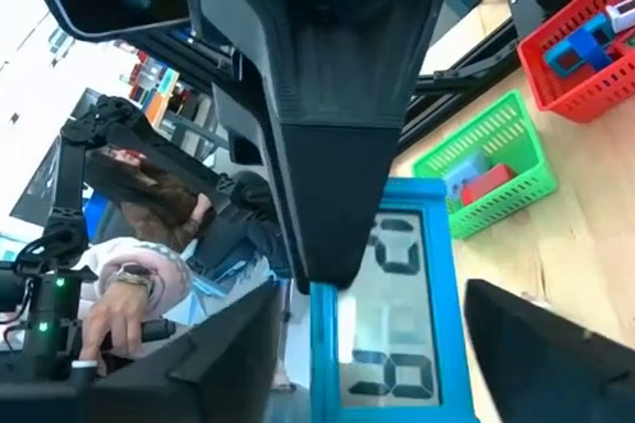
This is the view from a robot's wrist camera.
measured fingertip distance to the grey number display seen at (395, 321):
0.4 inches.
